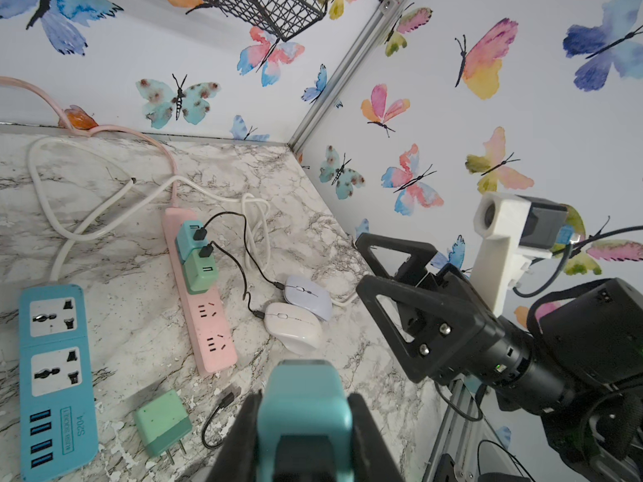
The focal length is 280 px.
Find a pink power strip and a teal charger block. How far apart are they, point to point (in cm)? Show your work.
Pink power strip: pixel (205, 313), depth: about 36.5 cm
Teal charger block: pixel (305, 407), depth: about 7.6 cm
Gap in the image plane: about 12.8 cm
Depth gap = 36.5 - 7.6 = 28.9 cm
Distance = sqrt(gap in the image plane^2 + depth gap^2) = sqrt(12.8^2 + 28.9^2) = 31.6 cm
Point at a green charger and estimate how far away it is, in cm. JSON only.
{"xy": [163, 420], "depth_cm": 28.3}
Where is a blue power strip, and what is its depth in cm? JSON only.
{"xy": [57, 399], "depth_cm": 24.4}
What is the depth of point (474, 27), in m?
0.55
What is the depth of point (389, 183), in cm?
71.0
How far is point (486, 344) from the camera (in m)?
0.18
